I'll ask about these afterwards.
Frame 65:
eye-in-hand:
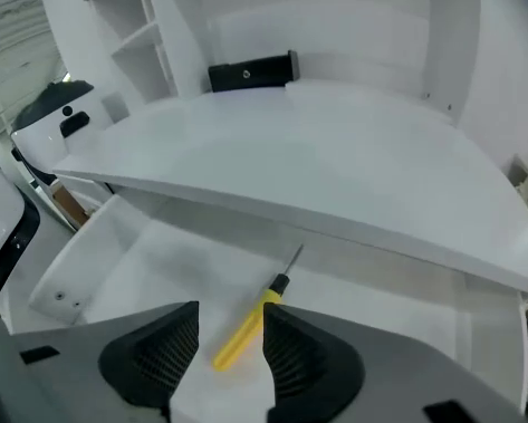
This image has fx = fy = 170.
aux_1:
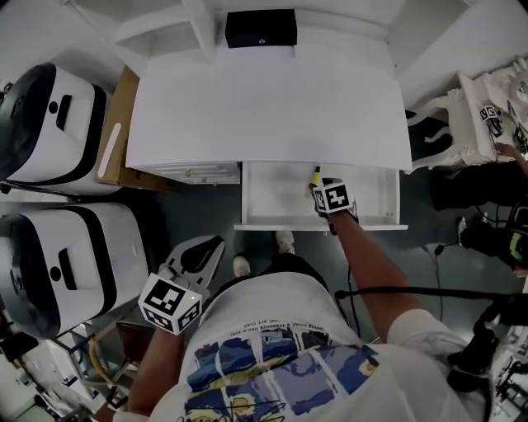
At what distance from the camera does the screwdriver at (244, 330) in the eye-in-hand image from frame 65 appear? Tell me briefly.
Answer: 5.4 inches.
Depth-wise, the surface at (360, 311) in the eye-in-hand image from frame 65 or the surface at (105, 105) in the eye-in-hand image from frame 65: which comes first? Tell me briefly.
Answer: Going with the surface at (360, 311) in the eye-in-hand image from frame 65.
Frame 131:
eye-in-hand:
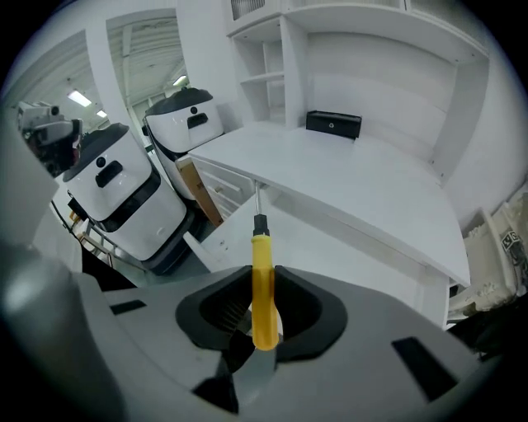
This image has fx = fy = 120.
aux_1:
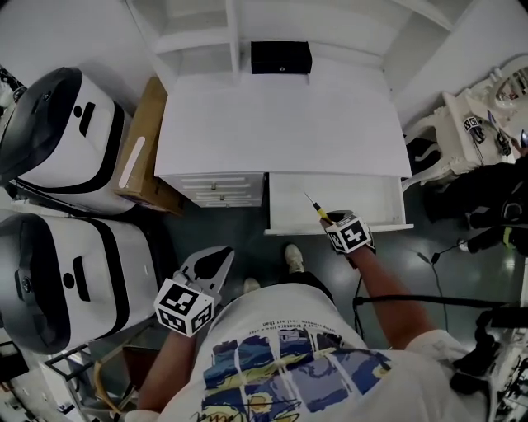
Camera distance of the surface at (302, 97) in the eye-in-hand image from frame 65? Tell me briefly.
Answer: Close to 11.8 inches.
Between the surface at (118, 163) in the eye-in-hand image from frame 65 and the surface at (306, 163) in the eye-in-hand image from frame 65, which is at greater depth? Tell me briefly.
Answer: That's the surface at (118, 163) in the eye-in-hand image from frame 65.
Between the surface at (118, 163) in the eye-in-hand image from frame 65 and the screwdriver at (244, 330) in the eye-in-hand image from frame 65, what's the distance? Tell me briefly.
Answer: Best guess: 9.6 inches.
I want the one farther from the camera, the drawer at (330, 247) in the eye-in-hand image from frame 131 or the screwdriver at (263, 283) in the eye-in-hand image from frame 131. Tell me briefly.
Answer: The drawer, it's more distant.
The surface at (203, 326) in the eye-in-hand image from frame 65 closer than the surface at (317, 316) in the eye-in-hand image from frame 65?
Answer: no
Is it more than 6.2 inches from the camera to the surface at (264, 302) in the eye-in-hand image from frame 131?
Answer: no
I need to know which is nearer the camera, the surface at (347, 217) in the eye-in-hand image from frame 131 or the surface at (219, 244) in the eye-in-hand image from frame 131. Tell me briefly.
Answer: The surface at (347, 217) in the eye-in-hand image from frame 131, by the look of it.
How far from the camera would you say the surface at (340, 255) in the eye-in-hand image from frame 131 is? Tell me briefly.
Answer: That's 10.2 inches.
